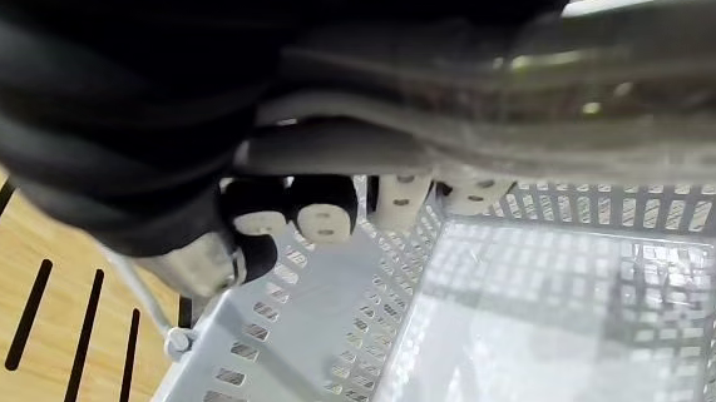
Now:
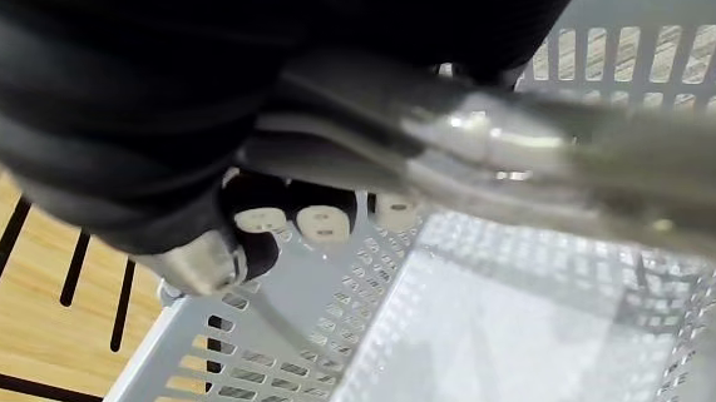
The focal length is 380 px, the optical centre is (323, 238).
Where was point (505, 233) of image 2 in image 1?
[504, 277]
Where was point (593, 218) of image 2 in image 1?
moved
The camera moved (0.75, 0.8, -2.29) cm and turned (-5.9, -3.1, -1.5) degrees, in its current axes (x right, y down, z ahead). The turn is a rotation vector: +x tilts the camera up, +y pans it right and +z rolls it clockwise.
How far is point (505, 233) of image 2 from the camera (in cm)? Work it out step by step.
Match in image 1: (504, 277)
Lens distortion: small
Corrected for the turn = (504, 277) rotated by (5.9, 3.1, 1.5) degrees = (528, 243)
Shift in x = 528 - 505 = 23 px
Pixels from centre = 528 - 323 = 205 px
Depth = (focal length * move right - pixels from centre * move ahead) / shift = (380 * 0.75 - 205 * (-2.29)) / 23 = (285 - (-469.45)) / 23 = 754.45 / 23 = 32.8 cm
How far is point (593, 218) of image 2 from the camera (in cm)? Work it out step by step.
Match in image 1: it moved, so can't triangulate
Depth by eye ≈ 6.8 cm
